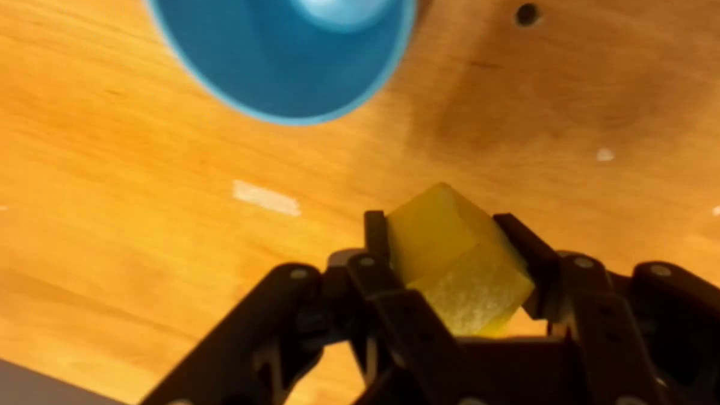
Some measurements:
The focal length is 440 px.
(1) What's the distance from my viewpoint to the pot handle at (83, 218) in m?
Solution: can't see any pot handle
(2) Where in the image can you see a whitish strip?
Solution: (266, 199)
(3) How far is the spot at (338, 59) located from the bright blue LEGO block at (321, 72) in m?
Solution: no bright blue LEGO block visible
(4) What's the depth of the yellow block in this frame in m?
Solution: approximately 0.125 m
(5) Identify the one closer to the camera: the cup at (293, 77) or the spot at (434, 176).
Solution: the cup at (293, 77)
